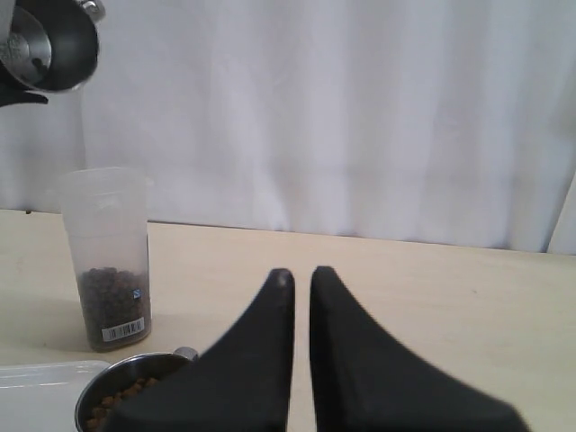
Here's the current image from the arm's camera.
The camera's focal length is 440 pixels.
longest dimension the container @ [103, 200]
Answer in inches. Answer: I'd guess 7.0 inches.
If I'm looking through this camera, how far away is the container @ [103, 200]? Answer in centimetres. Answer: It's roughly 37.3 centimetres from the lens.
